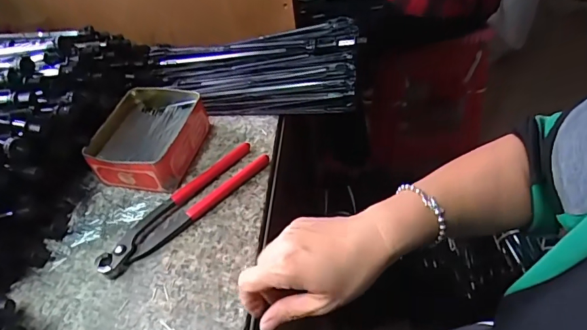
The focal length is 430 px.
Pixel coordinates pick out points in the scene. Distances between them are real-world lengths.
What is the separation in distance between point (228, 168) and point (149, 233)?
108 mm

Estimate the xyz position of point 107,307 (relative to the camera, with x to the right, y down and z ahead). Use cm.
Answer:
(-16.5, 12.6, 37.7)

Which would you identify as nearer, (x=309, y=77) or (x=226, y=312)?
(x=226, y=312)

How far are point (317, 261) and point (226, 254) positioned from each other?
0.376 feet

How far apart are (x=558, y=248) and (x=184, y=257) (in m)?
0.308

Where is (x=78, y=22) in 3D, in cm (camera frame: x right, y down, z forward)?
(-32.6, -21.7, 64.6)

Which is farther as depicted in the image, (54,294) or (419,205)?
(54,294)

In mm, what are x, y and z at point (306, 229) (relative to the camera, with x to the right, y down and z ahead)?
(10, 52, 343)

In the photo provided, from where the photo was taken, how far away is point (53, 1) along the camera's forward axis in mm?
625

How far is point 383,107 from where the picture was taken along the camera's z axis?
1.371 meters

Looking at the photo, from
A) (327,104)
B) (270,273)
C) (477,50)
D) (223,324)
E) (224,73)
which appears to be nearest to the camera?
(270,273)

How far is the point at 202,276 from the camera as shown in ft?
1.268

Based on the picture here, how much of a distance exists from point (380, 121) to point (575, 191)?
121.4 centimetres

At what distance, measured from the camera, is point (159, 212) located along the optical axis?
0.432 m

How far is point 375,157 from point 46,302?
2.883ft

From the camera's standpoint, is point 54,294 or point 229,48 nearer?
point 54,294

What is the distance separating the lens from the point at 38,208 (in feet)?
1.391

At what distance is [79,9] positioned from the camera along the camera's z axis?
62.9cm

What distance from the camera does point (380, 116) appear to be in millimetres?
1456

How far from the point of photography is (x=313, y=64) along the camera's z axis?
0.541 m

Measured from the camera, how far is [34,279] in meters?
0.407

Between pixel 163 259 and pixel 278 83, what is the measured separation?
25.8cm

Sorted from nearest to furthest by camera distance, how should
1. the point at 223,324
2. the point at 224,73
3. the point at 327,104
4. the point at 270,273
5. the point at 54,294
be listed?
the point at 270,273, the point at 223,324, the point at 54,294, the point at 327,104, the point at 224,73
